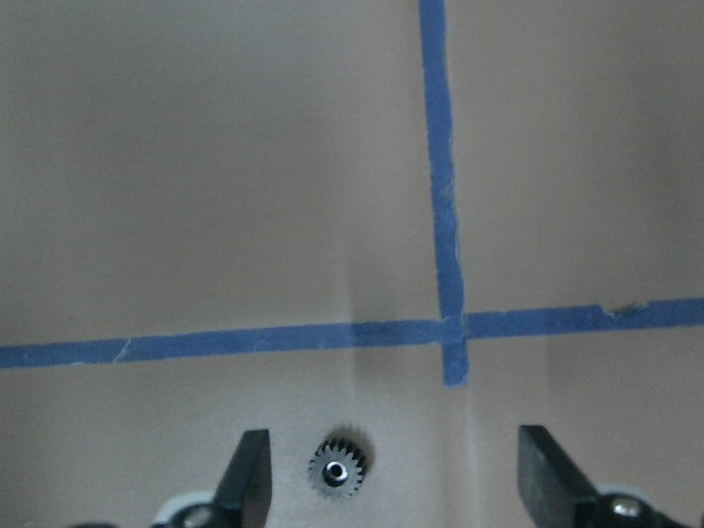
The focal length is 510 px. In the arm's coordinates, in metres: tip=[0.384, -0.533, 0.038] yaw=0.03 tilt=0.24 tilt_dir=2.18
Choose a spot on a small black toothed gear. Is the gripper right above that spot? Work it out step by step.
Small black toothed gear: at (338, 462)
Going straight down, the gripper lands at: (400, 419)
Offset right in the picture: about -0.026 m
Offset up in the picture: about -0.017 m
Picture right, in the arm's axes = (cos(yaw), sin(yaw)) = (cos(0.03), sin(0.03)) = (1.000, 0.030)
Picture up, in the arm's axes = (-sin(yaw), cos(yaw)) = (-0.030, 1.000)
Move = offset right * picture right + offset up * picture up = -0.026 * (1.000, 0.030) + (-0.017) * (-0.030, 1.000) = (-0.025, -0.018) m
New position = tip + move = (0.384, -0.533) + (-0.025, -0.018) = (0.359, -0.551) m
Length of the move = sqrt((-0.025)^2 + (-0.018)^2) = 0.031 m
Lined up (within 0.02 m)? 0.031 >= 0.02, so no
